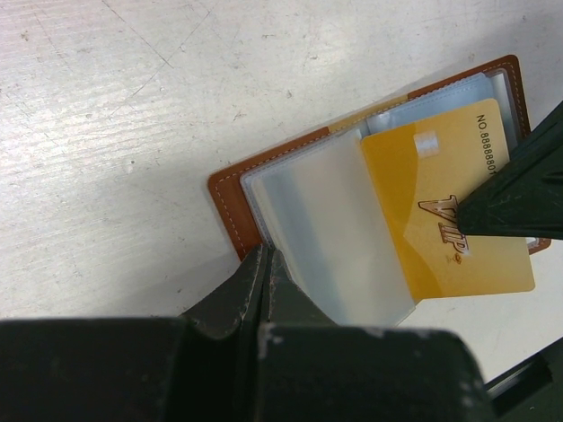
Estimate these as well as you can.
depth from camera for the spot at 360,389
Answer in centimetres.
3.0 centimetres

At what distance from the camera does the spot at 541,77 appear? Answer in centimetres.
20.3 centimetres

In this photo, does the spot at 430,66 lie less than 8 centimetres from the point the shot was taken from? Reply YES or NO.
NO

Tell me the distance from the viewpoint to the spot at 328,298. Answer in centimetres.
15.9 centimetres

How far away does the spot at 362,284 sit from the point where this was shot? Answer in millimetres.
163 millimetres

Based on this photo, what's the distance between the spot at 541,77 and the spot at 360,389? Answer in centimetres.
24.3 centimetres

